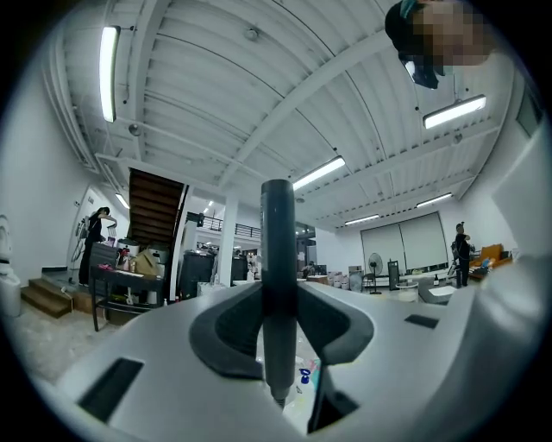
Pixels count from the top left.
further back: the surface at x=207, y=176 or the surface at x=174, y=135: the surface at x=207, y=176
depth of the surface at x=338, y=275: 4.8 metres
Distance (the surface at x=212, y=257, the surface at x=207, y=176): 1.7 metres
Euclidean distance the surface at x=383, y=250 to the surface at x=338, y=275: 2.2 metres
